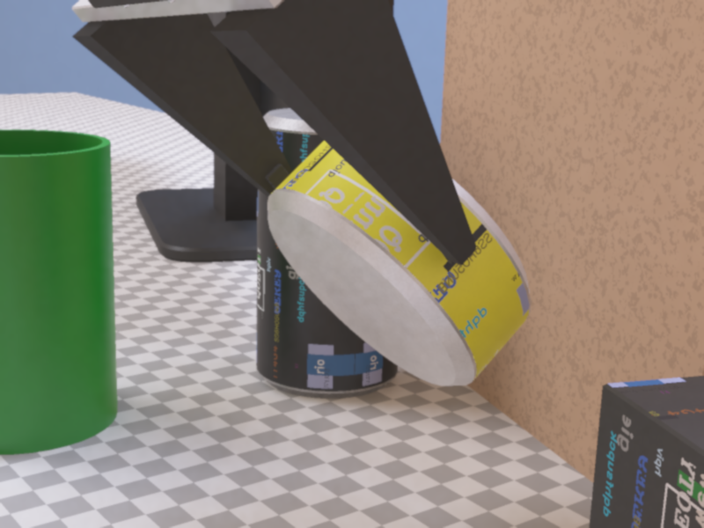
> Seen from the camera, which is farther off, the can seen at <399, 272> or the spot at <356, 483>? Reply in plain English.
The spot at <356, 483>, by depth.
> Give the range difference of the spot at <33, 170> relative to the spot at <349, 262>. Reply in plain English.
It's 75 mm deeper.
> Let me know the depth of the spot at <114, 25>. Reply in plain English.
Close to 318 mm.
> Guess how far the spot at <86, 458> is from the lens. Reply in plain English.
Its depth is about 399 mm.
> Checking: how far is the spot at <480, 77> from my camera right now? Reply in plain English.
The spot at <480, 77> sits about 457 mm away.
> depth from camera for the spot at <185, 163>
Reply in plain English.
I'd say 1088 mm.
